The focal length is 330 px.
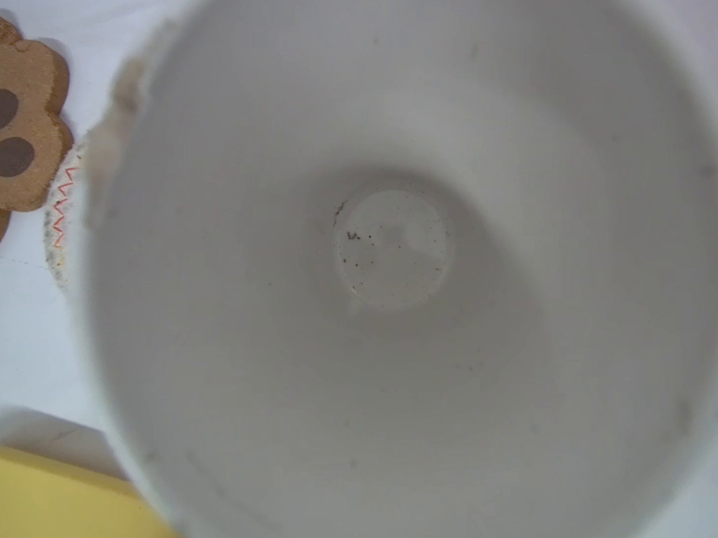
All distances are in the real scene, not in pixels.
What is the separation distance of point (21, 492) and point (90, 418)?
4.3 centimetres

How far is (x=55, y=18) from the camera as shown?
0.605ft

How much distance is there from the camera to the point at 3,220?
18.2 centimetres

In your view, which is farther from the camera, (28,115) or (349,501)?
(28,115)

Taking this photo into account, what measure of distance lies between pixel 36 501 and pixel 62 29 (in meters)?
0.227

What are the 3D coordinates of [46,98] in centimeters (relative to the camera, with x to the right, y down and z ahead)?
(-16.2, -8.4, 17.7)

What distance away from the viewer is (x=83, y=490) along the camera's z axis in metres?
0.171

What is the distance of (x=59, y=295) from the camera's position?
179 millimetres

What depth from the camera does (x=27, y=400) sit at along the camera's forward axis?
180mm

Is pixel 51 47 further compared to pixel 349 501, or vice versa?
pixel 51 47

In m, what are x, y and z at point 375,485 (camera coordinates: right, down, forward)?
(0.004, 0.041, 0.070)

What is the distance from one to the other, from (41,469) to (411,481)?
0.617ft

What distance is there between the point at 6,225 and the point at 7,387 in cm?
7.8

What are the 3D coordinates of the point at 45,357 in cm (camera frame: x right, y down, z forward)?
(-15.7, 4.1, 17.9)

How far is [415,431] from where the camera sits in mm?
80

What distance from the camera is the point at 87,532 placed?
17.0 cm

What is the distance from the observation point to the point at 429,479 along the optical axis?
6.8cm

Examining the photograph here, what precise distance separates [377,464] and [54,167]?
20.7 centimetres

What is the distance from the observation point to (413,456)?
74 millimetres

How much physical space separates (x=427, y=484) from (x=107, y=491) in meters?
0.174
